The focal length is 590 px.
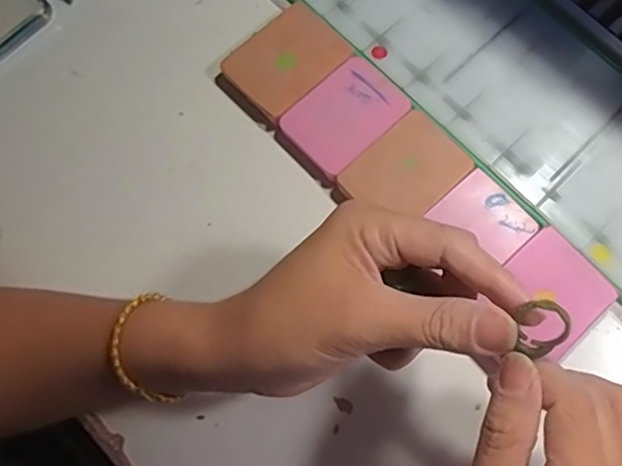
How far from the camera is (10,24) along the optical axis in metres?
0.43

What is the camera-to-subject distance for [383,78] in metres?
0.38

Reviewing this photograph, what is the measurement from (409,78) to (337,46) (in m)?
0.05

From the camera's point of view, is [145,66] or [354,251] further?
[145,66]

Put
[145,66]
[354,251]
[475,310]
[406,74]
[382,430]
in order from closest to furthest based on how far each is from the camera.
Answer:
1. [475,310]
2. [354,251]
3. [382,430]
4. [406,74]
5. [145,66]

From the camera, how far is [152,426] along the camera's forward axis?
0.36 m

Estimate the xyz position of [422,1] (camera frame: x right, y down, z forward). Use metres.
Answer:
(0.077, -0.158, 0.393)

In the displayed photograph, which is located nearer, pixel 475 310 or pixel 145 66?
pixel 475 310

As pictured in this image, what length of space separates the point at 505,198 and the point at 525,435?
16.1cm

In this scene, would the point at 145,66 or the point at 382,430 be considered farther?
the point at 145,66

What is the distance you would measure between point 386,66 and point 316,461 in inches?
9.57

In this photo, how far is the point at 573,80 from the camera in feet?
1.18

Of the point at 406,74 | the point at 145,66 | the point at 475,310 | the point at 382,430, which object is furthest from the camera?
the point at 145,66

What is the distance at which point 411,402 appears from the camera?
1.107ft

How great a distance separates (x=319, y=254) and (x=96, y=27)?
0.28m

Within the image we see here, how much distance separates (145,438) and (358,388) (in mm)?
118

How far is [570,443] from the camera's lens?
0.20 metres

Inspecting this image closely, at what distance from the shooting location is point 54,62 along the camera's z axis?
1.415 feet

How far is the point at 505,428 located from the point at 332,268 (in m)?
0.09

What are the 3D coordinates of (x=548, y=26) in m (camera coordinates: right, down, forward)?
(0.161, -0.140, 0.372)

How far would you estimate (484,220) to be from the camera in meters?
0.34

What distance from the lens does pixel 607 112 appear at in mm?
351

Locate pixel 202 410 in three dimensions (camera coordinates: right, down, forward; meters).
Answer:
(-0.056, 0.098, 0.357)
